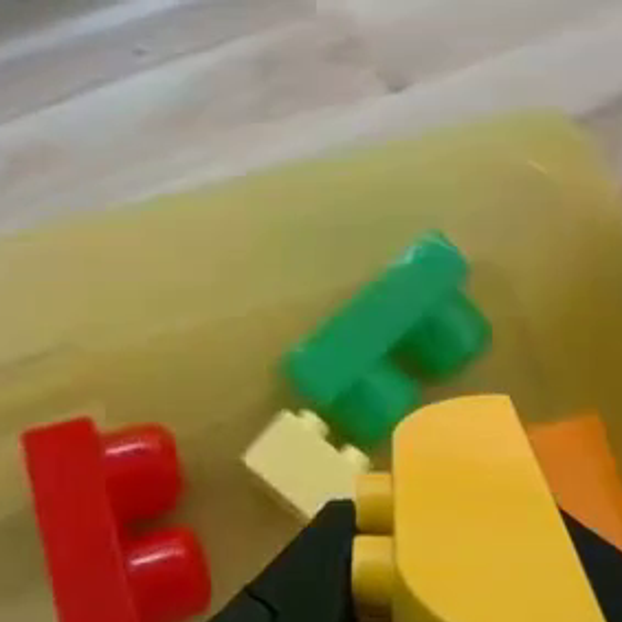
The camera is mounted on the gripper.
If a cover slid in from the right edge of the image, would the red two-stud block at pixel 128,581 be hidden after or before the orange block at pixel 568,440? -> after
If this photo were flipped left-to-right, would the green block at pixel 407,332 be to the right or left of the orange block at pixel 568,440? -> right
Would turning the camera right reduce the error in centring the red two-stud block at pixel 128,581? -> no
